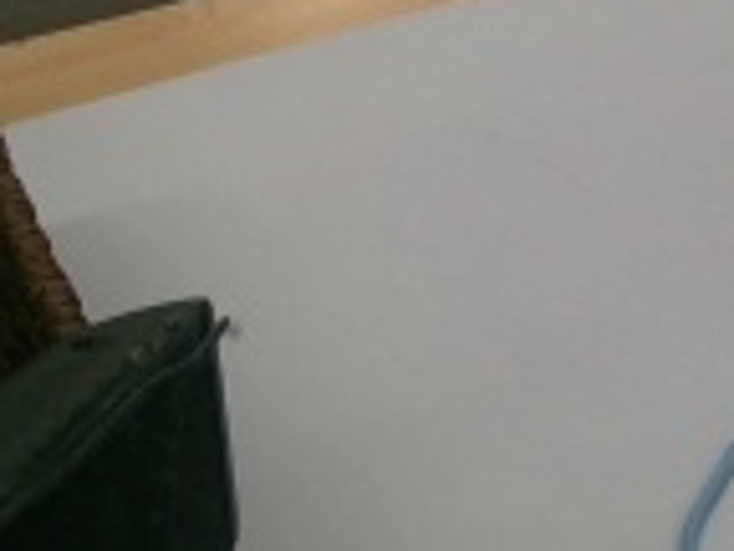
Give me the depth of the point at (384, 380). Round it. That's 33 centimeters.
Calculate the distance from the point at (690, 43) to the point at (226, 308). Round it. Looks like 23 centimeters.
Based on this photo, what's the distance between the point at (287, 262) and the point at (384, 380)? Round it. Straight line: 6 centimeters.
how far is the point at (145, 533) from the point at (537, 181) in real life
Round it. Around 32 centimeters.
